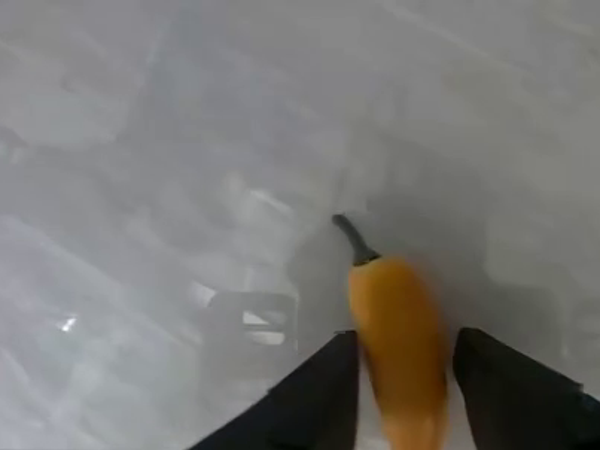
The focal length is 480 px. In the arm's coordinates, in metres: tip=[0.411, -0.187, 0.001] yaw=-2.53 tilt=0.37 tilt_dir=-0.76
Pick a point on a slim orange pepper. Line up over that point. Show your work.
Slim orange pepper: pixel (399, 350)
Spot straight below the gripper: (417, 357)
Gap right in the picture ≈ -0.004 m
Gap up in the picture ≈ 0.004 m
Picture right, in the arm's axes = (cos(yaw), sin(yaw)) = (cos(-2.53), sin(-2.53)) = (-0.819, -0.574)
Picture up, in the arm's axes = (-sin(yaw), cos(yaw)) = (0.574, -0.819)
Move = gap right × picture right + gap up × picture up = -0.004 × (-0.819, -0.574) + 0.004 × (0.574, -0.819) = (0.006, -0.001) m
Goal = tip + move = (0.411, -0.187) + (0.006, -0.001) = (0.417, -0.188) m
Length of the move = √(0.006² + (-0.001)²) = 0.006 m
Lined up already (within 0.02 m)? 0.006 < 0.02, so yes
